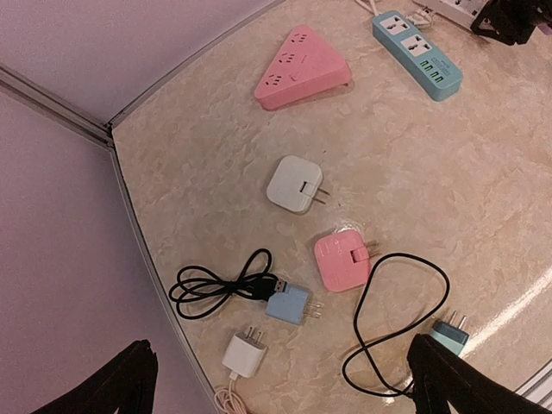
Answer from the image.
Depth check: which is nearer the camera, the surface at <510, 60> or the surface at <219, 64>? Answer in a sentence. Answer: The surface at <510, 60> is closer.
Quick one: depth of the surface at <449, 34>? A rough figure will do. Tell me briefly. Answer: 15 in.
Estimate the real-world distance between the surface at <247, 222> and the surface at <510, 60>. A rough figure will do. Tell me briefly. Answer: Estimated: 18 in.
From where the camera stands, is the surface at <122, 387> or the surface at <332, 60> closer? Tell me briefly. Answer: the surface at <122, 387>
